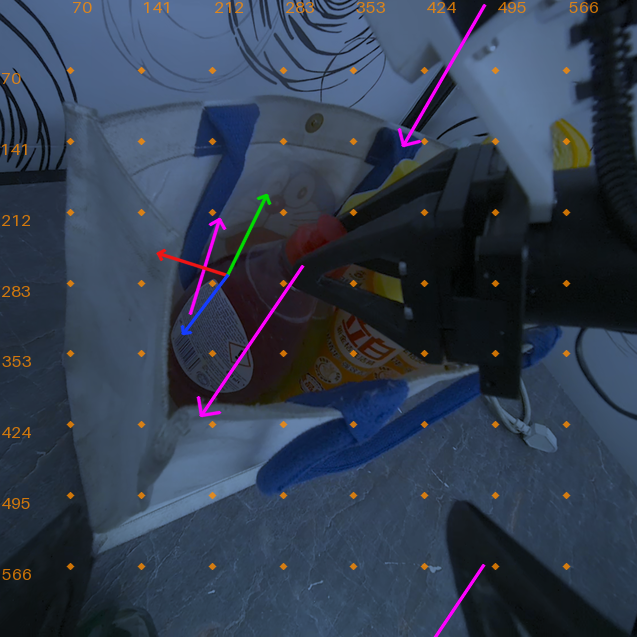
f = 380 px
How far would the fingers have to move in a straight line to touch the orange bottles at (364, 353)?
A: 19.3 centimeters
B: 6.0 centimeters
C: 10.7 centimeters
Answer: A
